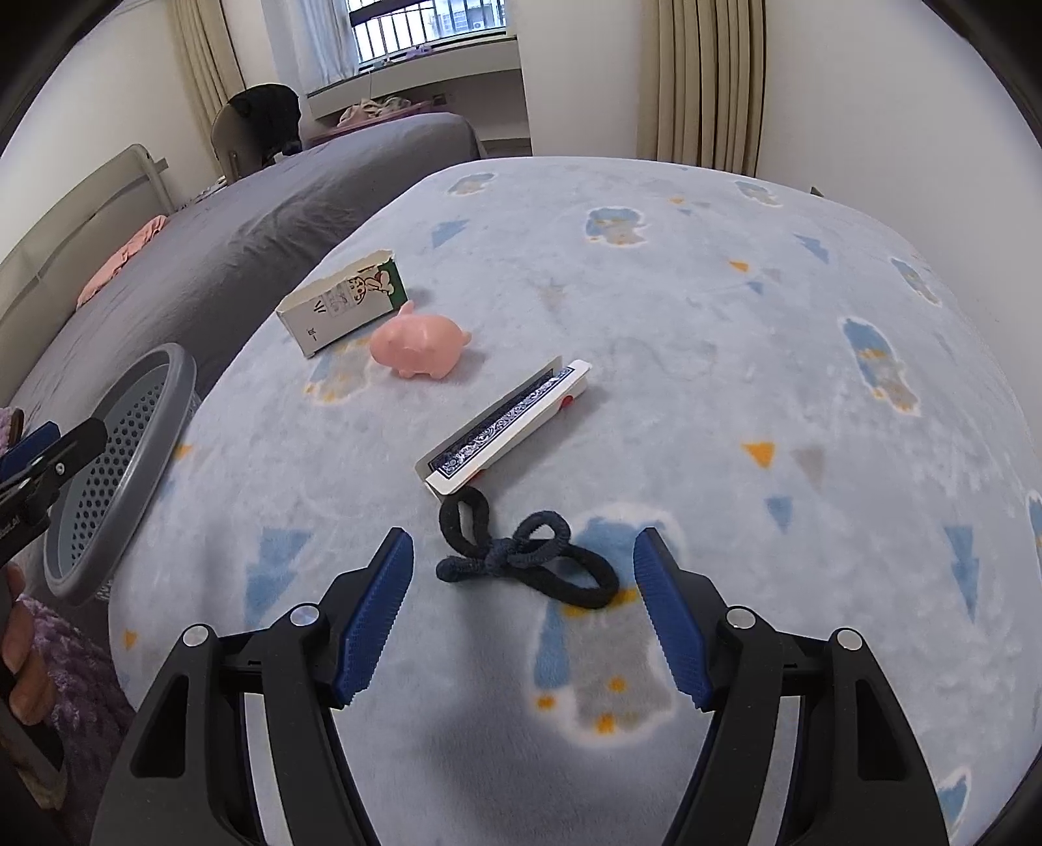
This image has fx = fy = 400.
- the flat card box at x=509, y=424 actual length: 9 centimeters
